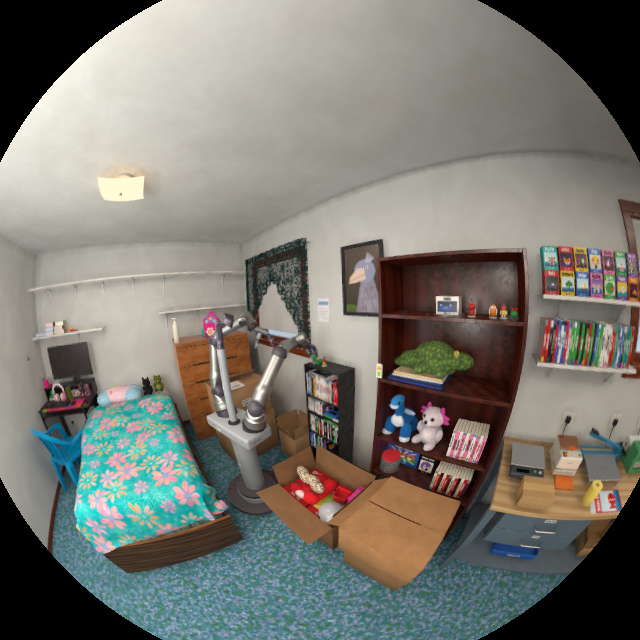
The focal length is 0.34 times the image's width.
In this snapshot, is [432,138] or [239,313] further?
[239,313]

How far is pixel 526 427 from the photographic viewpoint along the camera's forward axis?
701 millimetres

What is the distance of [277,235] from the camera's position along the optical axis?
2181mm

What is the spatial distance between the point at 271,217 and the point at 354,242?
3.188ft

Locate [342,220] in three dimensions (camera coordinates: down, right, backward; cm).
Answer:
(-76.9, 17.4, -153.4)

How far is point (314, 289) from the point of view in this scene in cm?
184.9

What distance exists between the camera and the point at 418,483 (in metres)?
0.982

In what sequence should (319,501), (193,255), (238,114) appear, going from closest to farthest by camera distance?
(238,114) → (319,501) → (193,255)

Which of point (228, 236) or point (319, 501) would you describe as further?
point (228, 236)

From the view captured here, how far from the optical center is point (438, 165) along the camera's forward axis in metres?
0.929

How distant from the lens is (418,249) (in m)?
1.150

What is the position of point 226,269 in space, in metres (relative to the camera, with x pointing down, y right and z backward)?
(-0.698, -1.293, -2.726)

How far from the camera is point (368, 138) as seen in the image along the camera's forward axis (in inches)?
31.18

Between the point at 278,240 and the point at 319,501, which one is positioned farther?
the point at 278,240

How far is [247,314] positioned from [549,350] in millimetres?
1740

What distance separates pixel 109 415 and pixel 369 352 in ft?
7.813

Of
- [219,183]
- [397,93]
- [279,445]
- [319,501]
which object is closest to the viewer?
[397,93]

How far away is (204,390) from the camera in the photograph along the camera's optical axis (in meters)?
2.107

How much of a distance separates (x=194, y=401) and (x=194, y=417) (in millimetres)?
206

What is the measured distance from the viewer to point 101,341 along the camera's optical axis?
5.176 ft

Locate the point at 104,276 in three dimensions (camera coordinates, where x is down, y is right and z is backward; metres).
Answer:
(-0.508, -2.516, -1.566)

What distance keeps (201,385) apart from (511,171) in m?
3.177

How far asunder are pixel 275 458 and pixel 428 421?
1.663 metres
